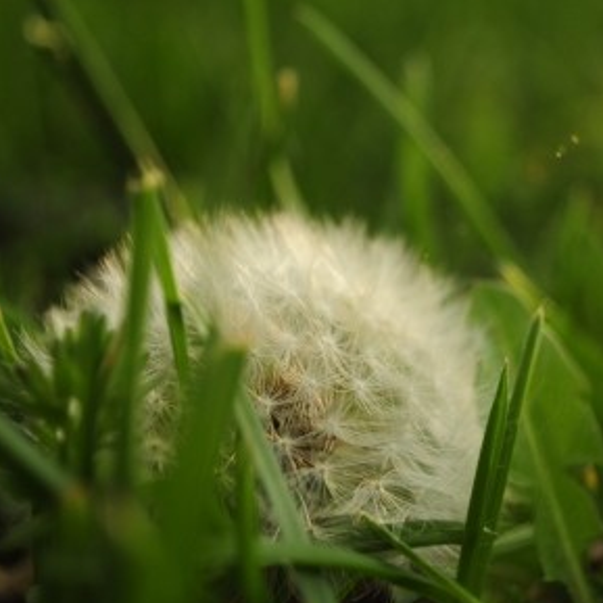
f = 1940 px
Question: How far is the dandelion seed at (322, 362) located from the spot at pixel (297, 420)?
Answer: Around 7 mm

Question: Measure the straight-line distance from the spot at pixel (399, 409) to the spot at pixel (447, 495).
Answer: Around 9 mm

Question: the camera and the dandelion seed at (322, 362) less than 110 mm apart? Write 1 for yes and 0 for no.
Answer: 0

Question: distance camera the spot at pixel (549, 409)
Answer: Around 206 mm

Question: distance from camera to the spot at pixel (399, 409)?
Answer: Around 188 mm

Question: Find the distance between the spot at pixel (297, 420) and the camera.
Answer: Around 183 mm

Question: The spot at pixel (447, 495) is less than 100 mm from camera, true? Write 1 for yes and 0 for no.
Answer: 0

